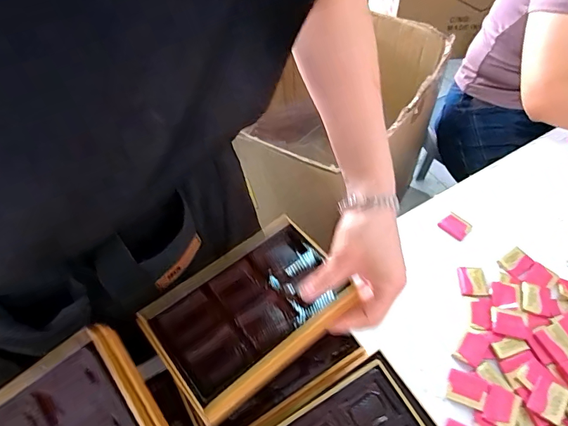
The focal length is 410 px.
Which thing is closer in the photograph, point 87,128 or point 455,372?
point 87,128

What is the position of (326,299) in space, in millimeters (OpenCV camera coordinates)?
(38, 76, 361)

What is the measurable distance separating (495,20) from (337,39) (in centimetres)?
64.0

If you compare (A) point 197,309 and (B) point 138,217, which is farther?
(A) point 197,309

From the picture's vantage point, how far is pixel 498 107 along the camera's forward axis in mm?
853

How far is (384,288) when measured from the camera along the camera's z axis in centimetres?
35.1

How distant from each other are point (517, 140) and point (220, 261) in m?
0.73

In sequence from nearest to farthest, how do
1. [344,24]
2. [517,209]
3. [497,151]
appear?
[344,24] → [517,209] → [497,151]

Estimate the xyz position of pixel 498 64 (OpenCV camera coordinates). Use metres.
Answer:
(0.436, -0.302, 0.814)

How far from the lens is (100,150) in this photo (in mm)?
197

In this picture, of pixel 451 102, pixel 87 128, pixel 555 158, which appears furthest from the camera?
pixel 451 102

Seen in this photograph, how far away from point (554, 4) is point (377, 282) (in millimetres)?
560

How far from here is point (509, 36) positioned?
0.77 meters

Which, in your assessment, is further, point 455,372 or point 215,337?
point 455,372

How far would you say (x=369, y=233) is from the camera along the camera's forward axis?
1.155ft

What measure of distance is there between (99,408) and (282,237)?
0.20 metres

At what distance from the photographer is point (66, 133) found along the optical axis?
0.18 meters

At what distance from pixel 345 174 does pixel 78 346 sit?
0.826 ft

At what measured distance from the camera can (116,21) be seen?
15.3 centimetres

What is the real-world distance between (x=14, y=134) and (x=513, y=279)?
1.770 feet

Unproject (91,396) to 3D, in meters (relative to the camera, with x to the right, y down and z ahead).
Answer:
(-0.139, 0.133, 0.303)

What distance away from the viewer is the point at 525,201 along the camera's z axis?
592mm

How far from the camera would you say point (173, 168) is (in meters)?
0.24
